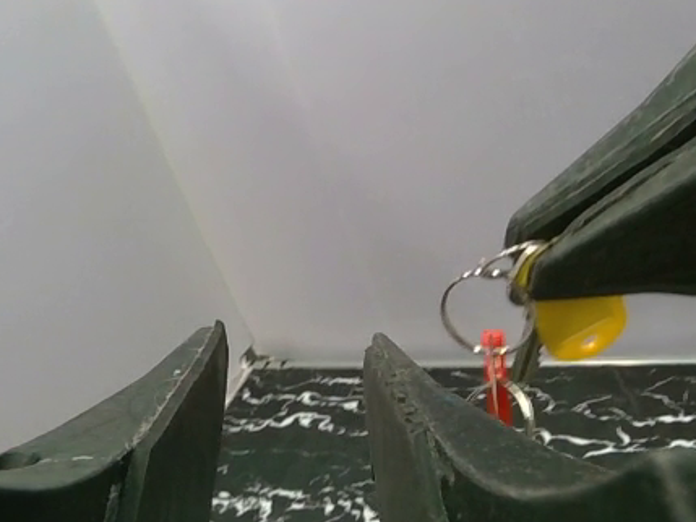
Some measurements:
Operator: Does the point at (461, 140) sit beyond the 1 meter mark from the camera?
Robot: No.
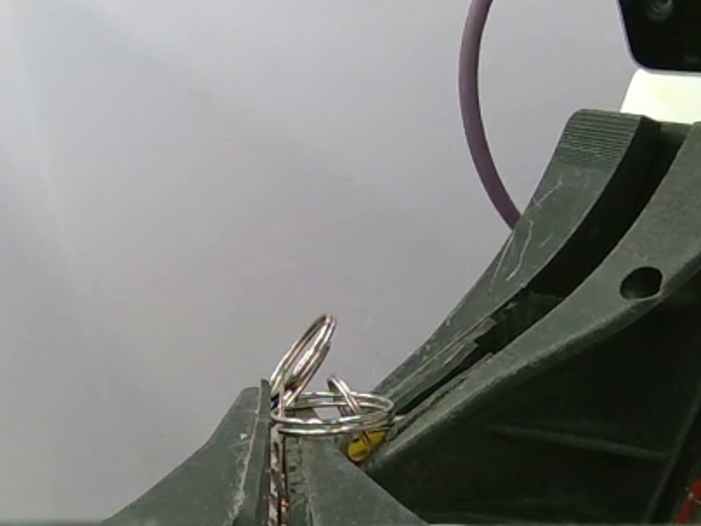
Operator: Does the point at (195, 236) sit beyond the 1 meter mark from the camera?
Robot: No.
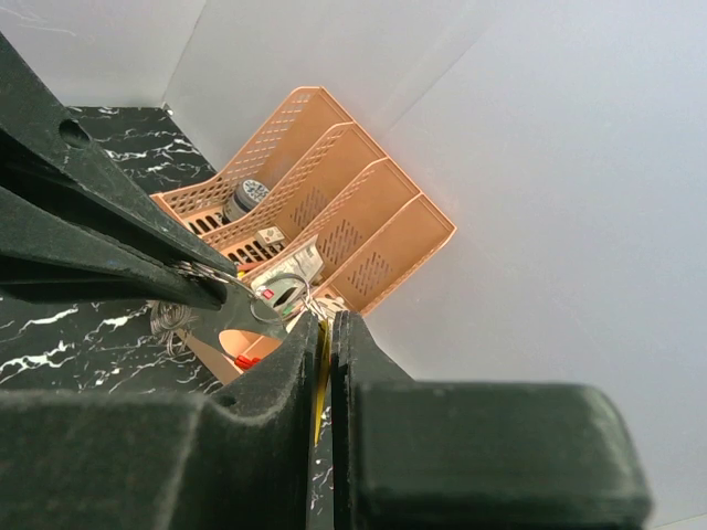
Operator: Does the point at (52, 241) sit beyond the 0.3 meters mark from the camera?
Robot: No.
